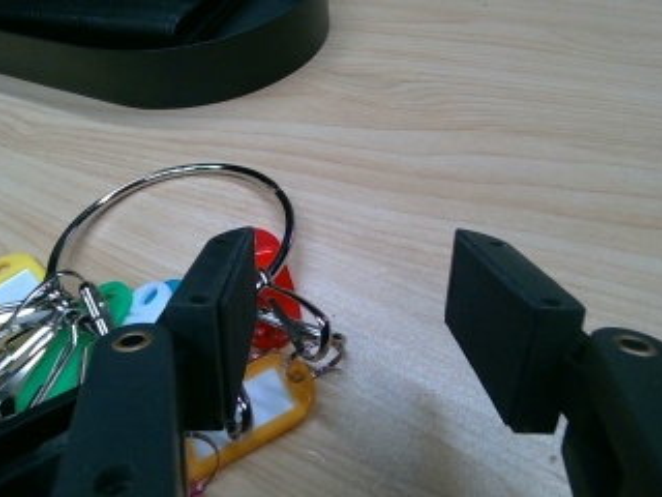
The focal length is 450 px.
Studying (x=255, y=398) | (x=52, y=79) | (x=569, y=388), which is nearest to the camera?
(x=569, y=388)

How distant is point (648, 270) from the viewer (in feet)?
0.480

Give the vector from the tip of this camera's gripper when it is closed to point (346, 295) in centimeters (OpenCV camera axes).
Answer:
(0.0, 0.9, 3.4)

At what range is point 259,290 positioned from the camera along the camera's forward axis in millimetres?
133

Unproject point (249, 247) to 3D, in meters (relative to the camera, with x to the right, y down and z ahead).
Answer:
(-0.017, 0.000, 0.095)

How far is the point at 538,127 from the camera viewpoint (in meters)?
0.194

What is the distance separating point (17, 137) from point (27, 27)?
0.290 ft

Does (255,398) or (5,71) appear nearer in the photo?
(255,398)

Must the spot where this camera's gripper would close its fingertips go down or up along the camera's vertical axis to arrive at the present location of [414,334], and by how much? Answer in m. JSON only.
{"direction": "down", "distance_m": 0.019}

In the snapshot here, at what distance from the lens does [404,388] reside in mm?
126

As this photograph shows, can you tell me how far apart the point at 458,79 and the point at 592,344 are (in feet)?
0.592

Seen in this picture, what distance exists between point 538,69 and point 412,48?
0.210 feet

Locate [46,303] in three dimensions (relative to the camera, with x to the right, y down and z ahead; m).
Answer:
(-0.088, 0.017, 0.136)

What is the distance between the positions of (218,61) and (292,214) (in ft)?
0.308

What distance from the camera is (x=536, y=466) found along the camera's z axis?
0.369ft

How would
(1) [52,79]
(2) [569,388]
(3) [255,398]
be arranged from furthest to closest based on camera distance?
(1) [52,79] → (3) [255,398] → (2) [569,388]

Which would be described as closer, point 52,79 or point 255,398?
point 255,398

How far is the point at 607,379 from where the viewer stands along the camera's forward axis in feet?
0.206

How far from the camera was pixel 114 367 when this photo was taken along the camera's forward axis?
6.0 cm

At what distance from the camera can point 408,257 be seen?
0.154 metres

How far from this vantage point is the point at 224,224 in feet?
0.551

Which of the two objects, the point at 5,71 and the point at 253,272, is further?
the point at 5,71

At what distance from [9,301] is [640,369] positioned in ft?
0.566

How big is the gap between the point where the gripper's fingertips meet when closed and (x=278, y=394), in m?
0.040

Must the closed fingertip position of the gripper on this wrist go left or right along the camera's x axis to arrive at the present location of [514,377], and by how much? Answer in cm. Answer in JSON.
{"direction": "right", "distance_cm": 2.6}

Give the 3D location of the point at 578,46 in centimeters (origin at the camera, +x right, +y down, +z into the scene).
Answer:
(12.6, -10.3, 23.3)

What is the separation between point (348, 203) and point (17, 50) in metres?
0.198
